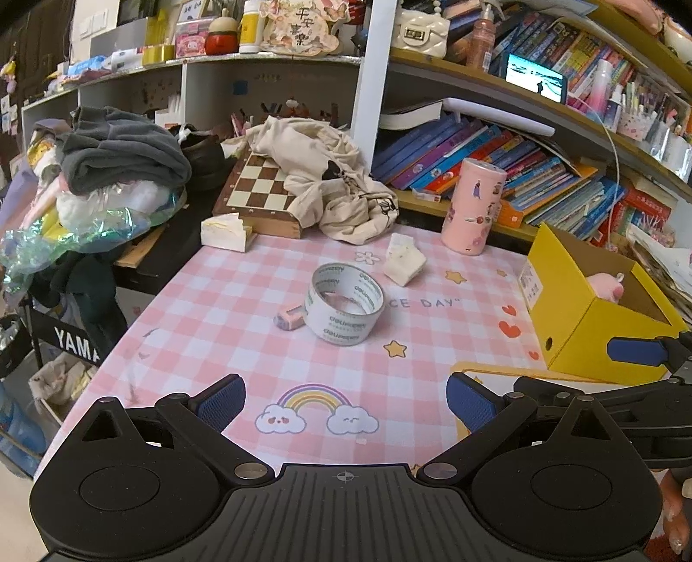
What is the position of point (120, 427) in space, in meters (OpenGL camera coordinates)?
(-0.060, -0.034, -0.066)

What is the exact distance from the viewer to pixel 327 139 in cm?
53.4

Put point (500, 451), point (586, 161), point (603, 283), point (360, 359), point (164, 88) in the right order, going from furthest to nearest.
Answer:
point (164, 88) → point (586, 161) → point (603, 283) → point (360, 359) → point (500, 451)

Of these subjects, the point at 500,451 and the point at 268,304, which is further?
the point at 268,304

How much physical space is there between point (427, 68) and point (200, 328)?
0.612m

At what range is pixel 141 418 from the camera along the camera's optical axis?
0.257 ft

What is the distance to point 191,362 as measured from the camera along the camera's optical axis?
296 mm

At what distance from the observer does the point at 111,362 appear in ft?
0.892

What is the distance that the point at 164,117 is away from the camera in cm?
63.1

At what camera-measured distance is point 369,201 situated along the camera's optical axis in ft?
1.846

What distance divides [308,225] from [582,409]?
472 mm

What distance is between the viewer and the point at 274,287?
1.345 ft

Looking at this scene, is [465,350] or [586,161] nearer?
[465,350]

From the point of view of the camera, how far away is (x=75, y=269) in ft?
1.109

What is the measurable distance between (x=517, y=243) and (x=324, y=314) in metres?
0.536

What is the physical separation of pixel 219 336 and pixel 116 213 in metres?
0.208

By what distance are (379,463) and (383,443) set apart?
0.020 metres

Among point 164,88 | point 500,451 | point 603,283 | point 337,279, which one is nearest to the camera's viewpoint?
point 500,451

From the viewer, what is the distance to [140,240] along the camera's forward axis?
0.431 meters

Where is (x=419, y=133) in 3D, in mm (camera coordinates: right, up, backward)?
(149, 341, -594)

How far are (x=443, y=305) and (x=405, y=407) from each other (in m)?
0.180

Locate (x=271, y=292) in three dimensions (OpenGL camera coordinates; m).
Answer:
(-0.096, 0.008, -0.400)

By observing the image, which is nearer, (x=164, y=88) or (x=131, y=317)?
(x=131, y=317)
